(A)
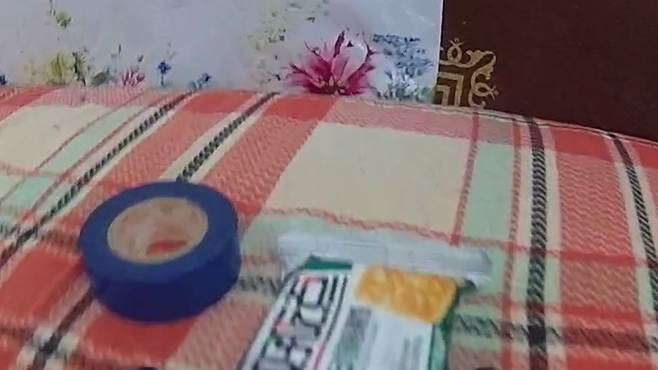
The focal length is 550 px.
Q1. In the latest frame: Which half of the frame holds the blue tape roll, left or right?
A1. left

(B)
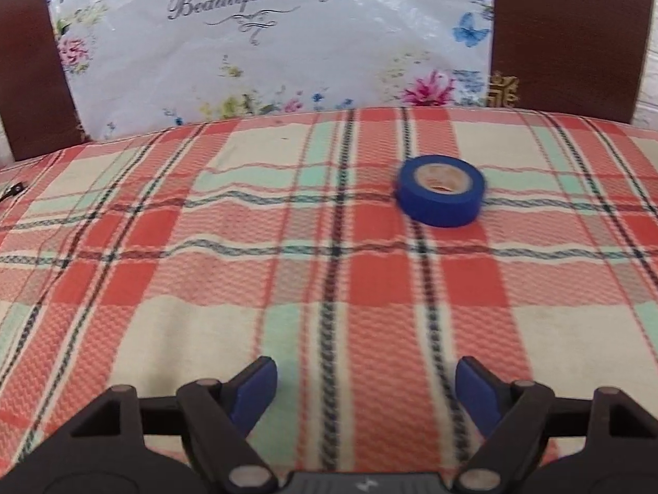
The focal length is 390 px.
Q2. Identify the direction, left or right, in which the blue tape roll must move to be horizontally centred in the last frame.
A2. left

